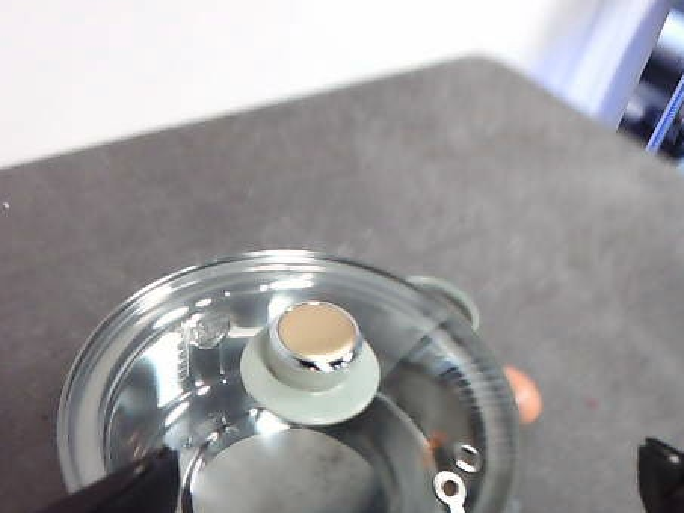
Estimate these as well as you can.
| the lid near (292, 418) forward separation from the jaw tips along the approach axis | 180 mm. |
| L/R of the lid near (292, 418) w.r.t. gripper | Left. |
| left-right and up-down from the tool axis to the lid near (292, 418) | Left by 57 mm, down by 86 mm. |
